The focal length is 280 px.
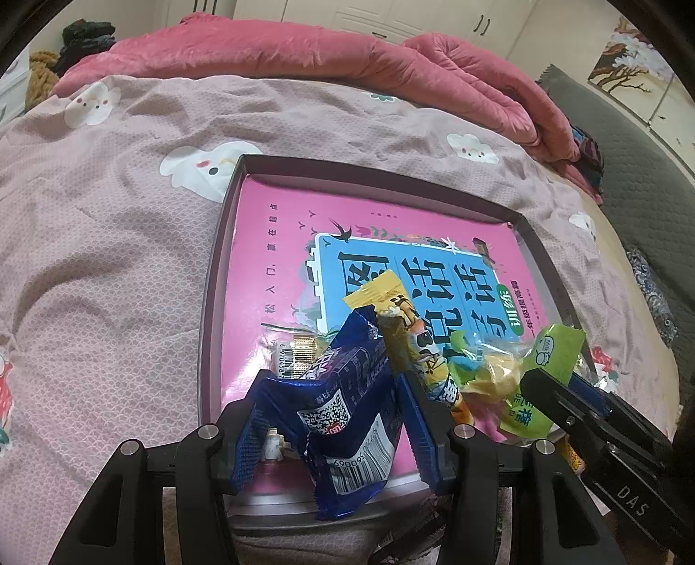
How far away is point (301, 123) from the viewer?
0.854 feet

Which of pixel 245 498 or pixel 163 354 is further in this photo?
pixel 163 354

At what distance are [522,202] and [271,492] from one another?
1.355 ft

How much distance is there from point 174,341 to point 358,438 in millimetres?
105

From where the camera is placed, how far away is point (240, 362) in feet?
0.436

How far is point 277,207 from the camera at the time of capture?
7.90 inches

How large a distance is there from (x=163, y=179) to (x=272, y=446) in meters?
0.206

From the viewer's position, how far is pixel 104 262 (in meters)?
0.127

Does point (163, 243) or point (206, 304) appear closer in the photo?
point (206, 304)

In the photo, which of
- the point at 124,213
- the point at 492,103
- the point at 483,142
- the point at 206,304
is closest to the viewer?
the point at 206,304

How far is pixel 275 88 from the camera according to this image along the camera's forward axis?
299 millimetres

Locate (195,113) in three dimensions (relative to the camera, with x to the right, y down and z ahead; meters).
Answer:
(-0.157, -0.182, 0.227)

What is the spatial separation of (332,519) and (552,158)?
1282 mm

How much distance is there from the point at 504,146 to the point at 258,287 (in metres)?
0.489

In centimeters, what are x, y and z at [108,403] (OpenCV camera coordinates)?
(-12.1, 5.8, 9.4)

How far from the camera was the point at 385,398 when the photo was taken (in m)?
0.106

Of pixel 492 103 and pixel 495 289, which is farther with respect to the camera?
pixel 492 103

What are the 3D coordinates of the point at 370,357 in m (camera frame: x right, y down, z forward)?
(0.009, 0.028, 0.103)

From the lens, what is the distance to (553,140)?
29.33 inches

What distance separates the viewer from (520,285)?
0.800 feet

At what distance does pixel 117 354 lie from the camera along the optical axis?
0.371 feet

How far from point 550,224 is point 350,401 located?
1.367ft

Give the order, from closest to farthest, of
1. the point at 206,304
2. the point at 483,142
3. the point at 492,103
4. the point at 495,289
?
the point at 206,304
the point at 495,289
the point at 483,142
the point at 492,103
